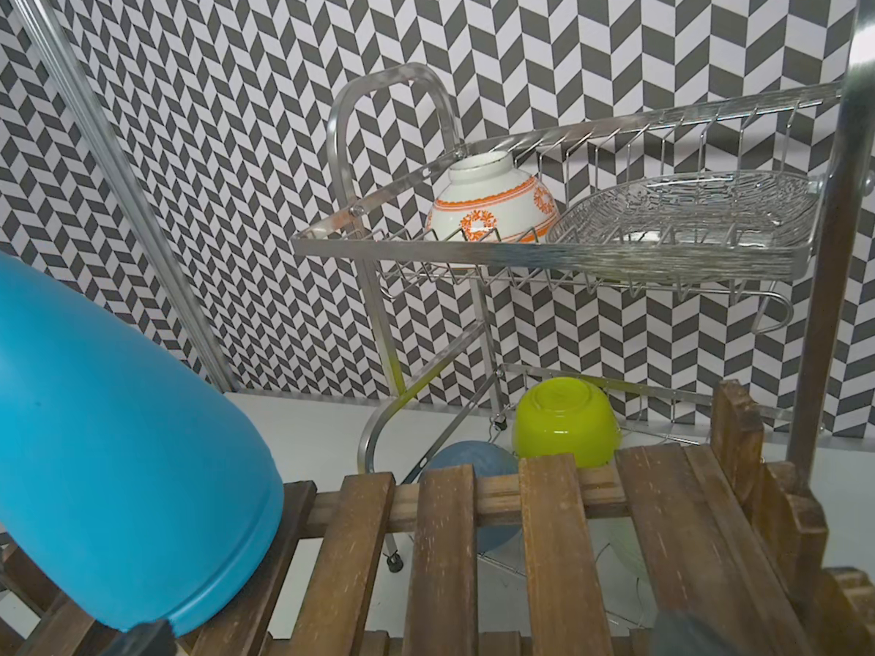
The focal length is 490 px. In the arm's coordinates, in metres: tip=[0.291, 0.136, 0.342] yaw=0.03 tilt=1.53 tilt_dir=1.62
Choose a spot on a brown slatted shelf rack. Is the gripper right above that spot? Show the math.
Brown slatted shelf rack: pixel (454, 564)
Where the gripper would land: below the picture
Offset right in the picture: about 0.009 m
Offset up in the picture: about 0.062 m
Picture right, in the arm's axes = (cos(yaw), sin(yaw)) = (cos(0.03), sin(0.03)) = (1.000, 0.030)
Picture up, in the arm's axes = (-sin(yaw), cos(yaw)) = (-0.030, 1.000)
Move = offset right * picture right + offset up * picture up = 0.009 * (1.000, 0.030) + 0.062 * (-0.030, 1.000) = (0.007, 0.062) m
Goal = tip + move = (0.291, 0.136) + (0.007, 0.062) = (0.298, 0.198) m
Distance to move = sqrt(0.007^2 + 0.062^2) = 0.062 m
Lined up (within 0.02 m)? 0.062 >= 0.02, so no
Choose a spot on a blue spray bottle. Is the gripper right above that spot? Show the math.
Blue spray bottle: pixel (82, 442)
Where the gripper would land: below the picture
Offset right in the picture: about -0.100 m
Offset up in the picture: about 0.068 m
Picture right, in the arm's axes = (cos(yaw), sin(yaw)) = (cos(0.03), sin(0.03)) = (1.000, 0.030)
Picture up, in the arm's axes = (-sin(yaw), cos(yaw)) = (-0.030, 1.000)
Move = offset right * picture right + offset up * picture up = -0.100 * (1.000, 0.030) + 0.068 * (-0.030, 1.000) = (-0.102, 0.065) m
Goal = tip + move = (0.291, 0.136) + (-0.102, 0.065) = (0.189, 0.201) m
Distance to move = sqrt((-0.102)^2 + 0.065^2) = 0.121 m
Lined up (within 0.02 m)? 0.121 >= 0.02, so no
